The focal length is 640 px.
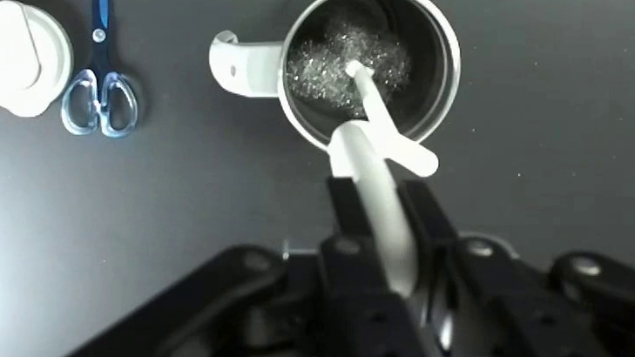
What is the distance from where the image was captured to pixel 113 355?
9.3cm

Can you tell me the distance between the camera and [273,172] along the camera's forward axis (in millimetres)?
553

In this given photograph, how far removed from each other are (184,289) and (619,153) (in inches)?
20.72

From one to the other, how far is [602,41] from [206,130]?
329 millimetres

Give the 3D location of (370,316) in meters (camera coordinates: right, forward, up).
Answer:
(0.008, 0.100, -0.021)

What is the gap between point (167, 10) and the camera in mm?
509

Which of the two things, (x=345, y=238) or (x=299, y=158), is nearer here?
(x=345, y=238)

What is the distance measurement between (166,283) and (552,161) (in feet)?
1.16

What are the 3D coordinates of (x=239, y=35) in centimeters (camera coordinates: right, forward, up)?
(-6.4, 51.7, 11.8)

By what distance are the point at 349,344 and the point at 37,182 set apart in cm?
52.2

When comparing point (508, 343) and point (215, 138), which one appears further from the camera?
point (215, 138)

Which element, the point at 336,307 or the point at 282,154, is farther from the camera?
the point at 282,154

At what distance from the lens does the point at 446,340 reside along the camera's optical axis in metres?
0.13

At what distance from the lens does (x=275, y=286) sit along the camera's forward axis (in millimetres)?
118

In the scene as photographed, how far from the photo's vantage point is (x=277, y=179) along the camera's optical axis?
0.56 metres

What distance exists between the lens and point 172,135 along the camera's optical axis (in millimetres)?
540

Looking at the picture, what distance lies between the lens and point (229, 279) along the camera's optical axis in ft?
0.38
